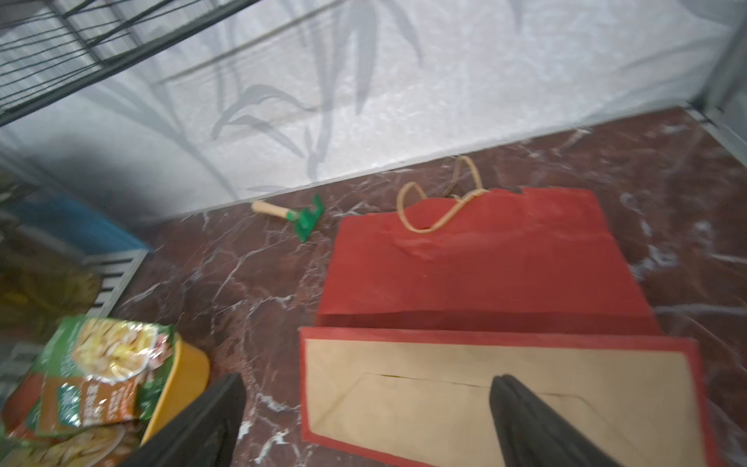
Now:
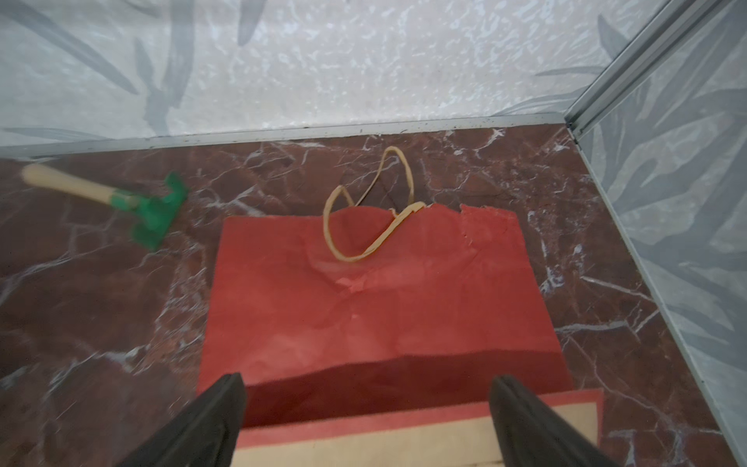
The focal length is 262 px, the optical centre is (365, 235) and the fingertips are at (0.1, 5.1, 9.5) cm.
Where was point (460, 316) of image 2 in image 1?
[524, 281]
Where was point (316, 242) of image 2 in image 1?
[398, 227]
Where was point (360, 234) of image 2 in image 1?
[429, 217]
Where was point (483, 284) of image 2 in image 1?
[551, 254]
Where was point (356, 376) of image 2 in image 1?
[424, 320]
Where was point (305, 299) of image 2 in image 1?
[388, 264]
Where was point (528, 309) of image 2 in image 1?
[608, 276]
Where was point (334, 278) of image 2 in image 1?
[410, 251]
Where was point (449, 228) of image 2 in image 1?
[513, 208]
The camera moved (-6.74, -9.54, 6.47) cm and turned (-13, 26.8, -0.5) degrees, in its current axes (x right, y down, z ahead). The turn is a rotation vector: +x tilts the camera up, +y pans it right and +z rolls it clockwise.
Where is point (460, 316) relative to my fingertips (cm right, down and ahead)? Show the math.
Same point in image 1: (524, 281)
Lens distortion: small
Without the rotation = (524, 281) rotated by (13, -26.8, 0.5) degrees = (384, 219)
Parallax in y = 219 - 316 = -97 px
Pixels from centre = 219 - 235 = -16 px
Depth = (focal length * move down - pixels from centre * move ahead) / parallax = (262 * (-9.54) - (-16) * 6.47) / (-97) = (-2499.48 - (-103.52)) / (-97) = -2395.96 / (-97) = 24.7 cm
Right of the camera ≈ 9.0 cm
Down from the camera ≈ 7.2 cm
Offset = (right, down, depth) - fingertips = (9.0, 7.2, 24.7) - (0.1, 5.1, 9.5) = (8.9, 2.1, 15.2) cm
Between the fingers? no
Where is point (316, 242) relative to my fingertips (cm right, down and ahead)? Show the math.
Same point in image 1: (398, 227)
Lens distortion: small
Without the rotation = (398, 227) rotated by (13, -26.8, 0.5) degrees = (270, 162)
Parallax in y = 162 - 242 = -80 px
Pixels from centre = 162 - 235 = -73 px
Depth = (focal length * move down - pixels from centre * move ahead) / parallax = (262 * (-9.54) - (-73) * 6.47) / (-80) = (-2499.48 - (-472.31)) / (-80) = -2027.17 / (-80) = 25.3 cm
Right of the camera = (x - centre x) * depth / focal length = (316 - 365) * 25.3 / 262 = -4.7 cm
Down from the camera = (y - centre y) * depth / focal length = (242 - 235) * 25.3 / 262 = 0.7 cm
Offset = (right, down, depth) - fingertips = (-4.7, 0.7, 25.3) - (0.1, 5.1, 9.5) = (-4.8, -4.4, 15.8) cm
Between the fingers? no
